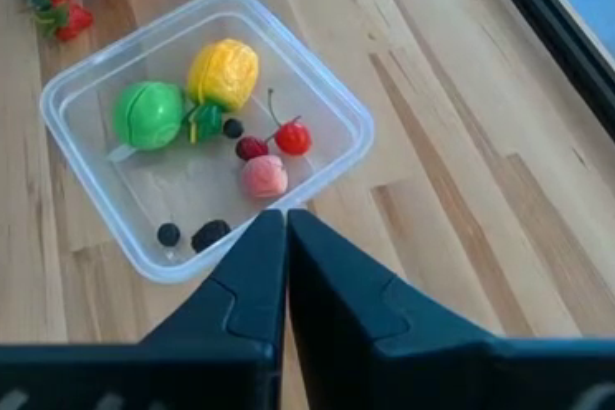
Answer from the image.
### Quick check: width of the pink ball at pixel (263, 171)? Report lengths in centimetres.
Around 3.1 cm

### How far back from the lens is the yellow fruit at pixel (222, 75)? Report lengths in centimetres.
Around 39.2 cm

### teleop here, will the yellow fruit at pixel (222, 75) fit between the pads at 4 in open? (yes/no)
Yes

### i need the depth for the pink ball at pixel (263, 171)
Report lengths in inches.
Around 14.7 in

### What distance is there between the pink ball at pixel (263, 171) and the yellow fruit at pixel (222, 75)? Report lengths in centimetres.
Around 7.6 cm

